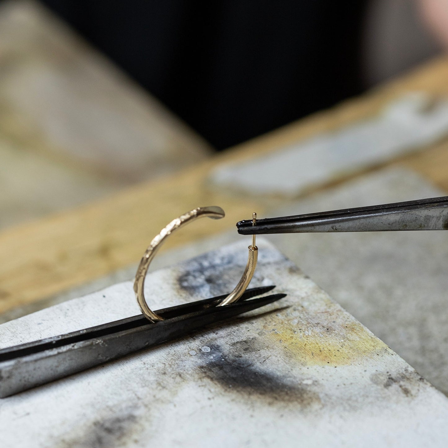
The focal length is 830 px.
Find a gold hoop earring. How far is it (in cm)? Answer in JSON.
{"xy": [161, 239], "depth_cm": 16.3}
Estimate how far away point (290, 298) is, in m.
0.186
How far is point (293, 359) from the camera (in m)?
0.170
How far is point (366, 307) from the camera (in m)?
0.229
